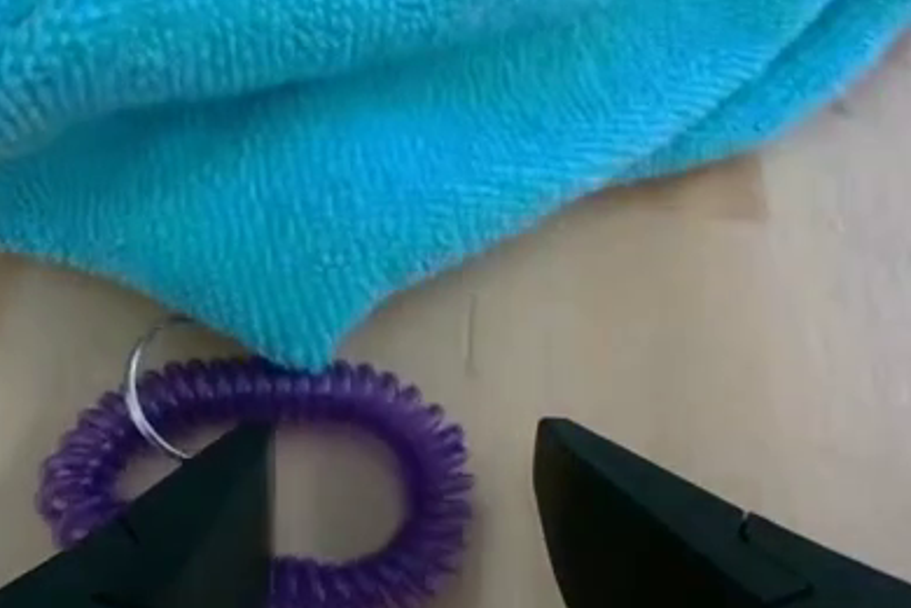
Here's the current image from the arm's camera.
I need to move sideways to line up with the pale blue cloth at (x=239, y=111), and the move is 1 in left.
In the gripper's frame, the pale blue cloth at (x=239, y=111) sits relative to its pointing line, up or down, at 2 in up.
